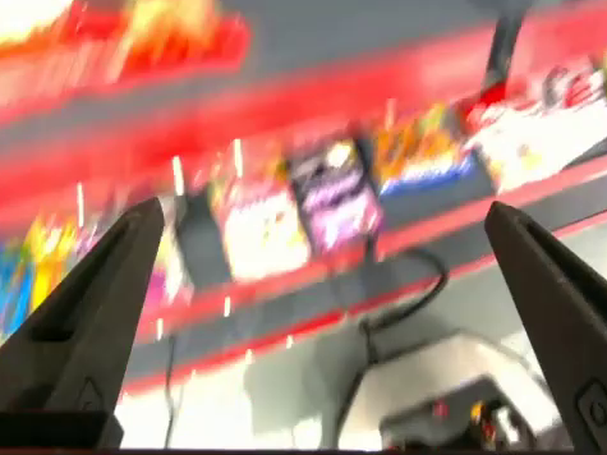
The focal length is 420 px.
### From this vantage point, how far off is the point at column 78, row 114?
22.5cm

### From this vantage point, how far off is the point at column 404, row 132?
68.1cm

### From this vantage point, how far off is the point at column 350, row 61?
25.2cm

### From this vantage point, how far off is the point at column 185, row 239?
63.0cm

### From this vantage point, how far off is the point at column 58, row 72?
22.8cm

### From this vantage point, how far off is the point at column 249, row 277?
62.3cm

